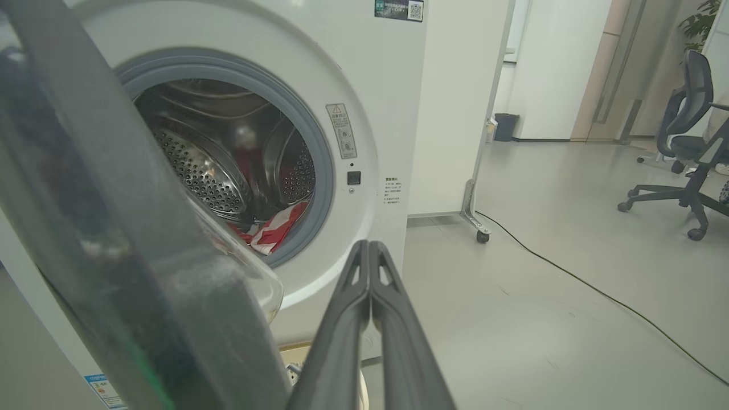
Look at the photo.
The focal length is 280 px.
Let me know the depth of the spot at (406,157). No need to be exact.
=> Maybe 40cm.
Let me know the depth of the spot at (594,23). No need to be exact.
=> Maybe 272cm.
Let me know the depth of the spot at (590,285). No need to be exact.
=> Maybe 92cm.
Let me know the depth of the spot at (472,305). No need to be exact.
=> Maybe 79cm.
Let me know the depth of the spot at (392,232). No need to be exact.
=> Maybe 46cm.
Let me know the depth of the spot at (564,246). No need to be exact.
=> Maybe 114cm.
